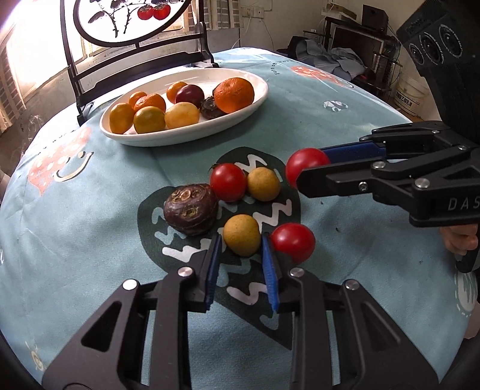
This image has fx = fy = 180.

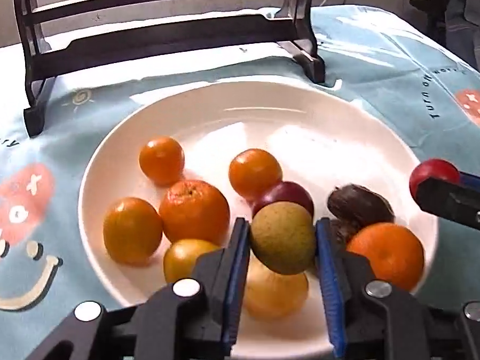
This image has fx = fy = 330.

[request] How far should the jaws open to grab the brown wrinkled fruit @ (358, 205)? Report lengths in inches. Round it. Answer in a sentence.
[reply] It measures about 1 inch.
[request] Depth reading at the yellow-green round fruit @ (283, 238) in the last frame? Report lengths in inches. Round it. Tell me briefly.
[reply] Depth: 4 inches.
